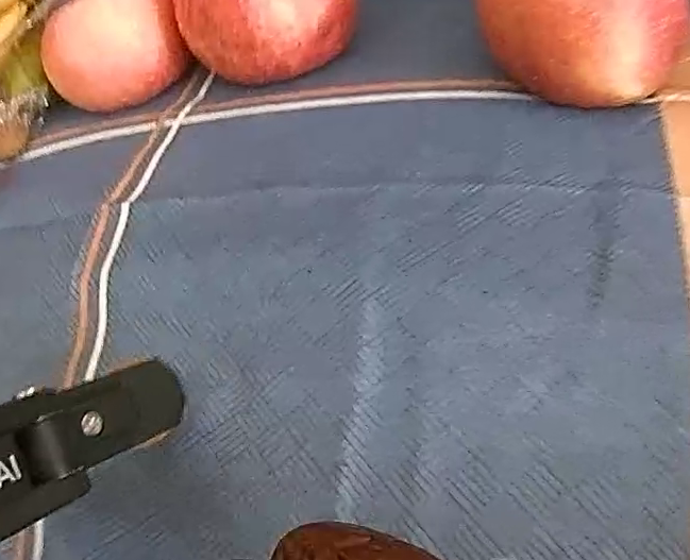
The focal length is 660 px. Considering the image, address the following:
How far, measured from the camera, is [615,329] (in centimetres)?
16.2

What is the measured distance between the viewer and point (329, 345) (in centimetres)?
18.6

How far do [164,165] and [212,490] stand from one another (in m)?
0.139

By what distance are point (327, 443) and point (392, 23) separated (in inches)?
7.60

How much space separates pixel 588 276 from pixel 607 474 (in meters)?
0.057

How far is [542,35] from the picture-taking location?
19.4cm

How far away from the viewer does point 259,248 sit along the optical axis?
0.214m

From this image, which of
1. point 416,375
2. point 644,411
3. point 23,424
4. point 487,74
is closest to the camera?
point 23,424

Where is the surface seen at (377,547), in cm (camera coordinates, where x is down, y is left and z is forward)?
(4.4, -0.5, 10.2)

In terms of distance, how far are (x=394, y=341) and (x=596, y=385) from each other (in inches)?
2.23

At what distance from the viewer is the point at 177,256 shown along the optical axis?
0.735 ft

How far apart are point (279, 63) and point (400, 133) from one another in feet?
0.206

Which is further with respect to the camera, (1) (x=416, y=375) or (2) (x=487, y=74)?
(2) (x=487, y=74)

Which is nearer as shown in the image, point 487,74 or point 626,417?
point 626,417

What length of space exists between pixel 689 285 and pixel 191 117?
0.205 meters

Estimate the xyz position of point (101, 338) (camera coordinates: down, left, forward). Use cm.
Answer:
(1.8, 8.5, 21.6)

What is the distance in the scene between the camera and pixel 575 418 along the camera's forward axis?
154 mm

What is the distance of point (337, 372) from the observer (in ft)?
0.593

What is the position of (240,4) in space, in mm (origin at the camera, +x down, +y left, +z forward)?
(-108, 40, 235)

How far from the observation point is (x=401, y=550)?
10.1 cm

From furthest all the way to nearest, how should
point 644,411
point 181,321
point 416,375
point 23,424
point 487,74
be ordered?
point 487,74, point 181,321, point 416,375, point 644,411, point 23,424

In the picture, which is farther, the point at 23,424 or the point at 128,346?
the point at 128,346

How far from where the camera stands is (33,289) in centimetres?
24.1
